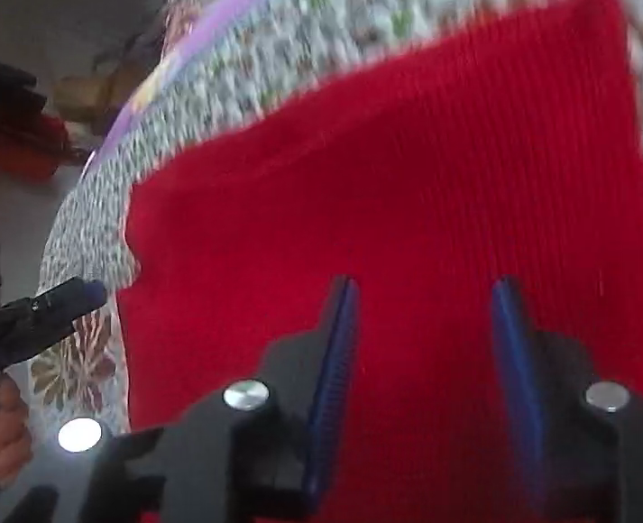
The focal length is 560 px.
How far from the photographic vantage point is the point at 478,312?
0.15 meters

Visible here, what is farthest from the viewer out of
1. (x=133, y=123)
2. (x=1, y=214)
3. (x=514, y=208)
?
(x=1, y=214)

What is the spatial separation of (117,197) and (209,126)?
9.79 inches

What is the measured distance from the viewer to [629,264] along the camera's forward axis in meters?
0.12

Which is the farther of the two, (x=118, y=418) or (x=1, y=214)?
(x=1, y=214)

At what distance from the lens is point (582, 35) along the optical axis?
12.0 cm

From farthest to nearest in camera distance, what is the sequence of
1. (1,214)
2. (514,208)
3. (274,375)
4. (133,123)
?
(1,214)
(133,123)
(514,208)
(274,375)

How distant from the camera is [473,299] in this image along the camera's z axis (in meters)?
0.15

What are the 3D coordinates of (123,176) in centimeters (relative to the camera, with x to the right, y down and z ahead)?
(-19.4, -7.5, 51.0)

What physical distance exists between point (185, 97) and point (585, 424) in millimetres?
329

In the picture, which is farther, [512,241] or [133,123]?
[133,123]

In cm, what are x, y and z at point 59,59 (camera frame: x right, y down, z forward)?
(-144.5, -98.2, 258.2)

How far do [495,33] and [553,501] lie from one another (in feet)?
0.39

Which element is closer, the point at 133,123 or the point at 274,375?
the point at 274,375

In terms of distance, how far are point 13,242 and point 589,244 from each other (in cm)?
273.5

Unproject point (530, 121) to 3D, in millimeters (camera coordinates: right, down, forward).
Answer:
(53, -35, 130)

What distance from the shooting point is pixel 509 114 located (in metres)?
0.13

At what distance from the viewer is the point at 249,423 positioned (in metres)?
0.08

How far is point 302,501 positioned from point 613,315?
0.285ft

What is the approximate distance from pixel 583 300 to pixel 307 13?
0.17 metres

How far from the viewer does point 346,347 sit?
0.355ft

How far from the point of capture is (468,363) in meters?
0.15

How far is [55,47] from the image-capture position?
2.56 meters
